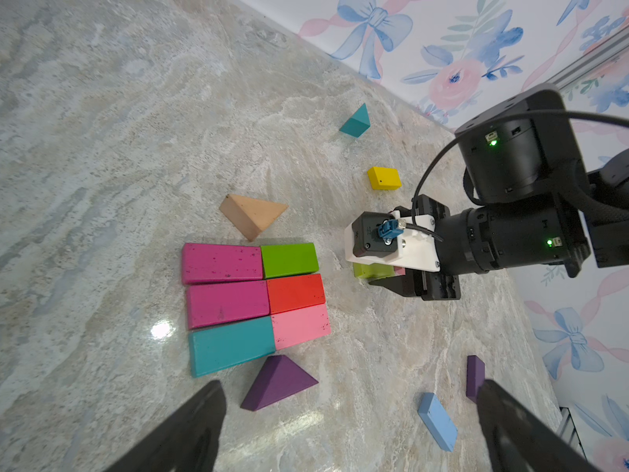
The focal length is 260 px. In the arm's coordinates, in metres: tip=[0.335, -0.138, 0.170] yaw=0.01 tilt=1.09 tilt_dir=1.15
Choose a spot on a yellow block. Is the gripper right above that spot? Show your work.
Yellow block: at (383, 178)
Where the gripper would land: (225, 386)
Error right in the image ≈ 0.173 m
Error up in the image ≈ 0.267 m
Image right, in the arm's axes = (cos(yaw), sin(yaw)) = (cos(0.01), sin(0.01)) = (1.000, 0.010)
Image up, in the arm's axes = (-sin(yaw), cos(yaw)) = (-0.010, 1.000)
Move = error right * image right + error up * image up = 0.173 * (1.000, 0.010) + 0.267 * (-0.010, 1.000) = (0.170, 0.269) m
Goal = tip + move = (0.335, -0.138) + (0.170, 0.269) = (0.505, 0.131) m
Distance to move = sqrt(0.170^2 + 0.269^2) = 0.318 m
Lined up (within 0.02 m)? 0.318 >= 0.02, so no
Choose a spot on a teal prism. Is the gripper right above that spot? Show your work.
Teal prism: at (355, 122)
Where the gripper would land: (225, 386)
Error right in the image ≈ 0.107 m
Error up in the image ≈ 0.324 m
Image right, in the arm's axes = (cos(yaw), sin(yaw)) = (cos(0.01), sin(0.01)) = (1.000, 0.010)
Image up, in the arm's axes = (-sin(yaw), cos(yaw)) = (-0.010, 1.000)
Move = error right * image right + error up * image up = 0.107 * (1.000, 0.010) + 0.324 * (-0.010, 1.000) = (0.104, 0.325) m
Goal = tip + move = (0.335, -0.138) + (0.104, 0.325) = (0.439, 0.187) m
Distance to move = sqrt(0.104^2 + 0.325^2) = 0.341 m
Lined up (within 0.02 m)? 0.341 >= 0.02, so no
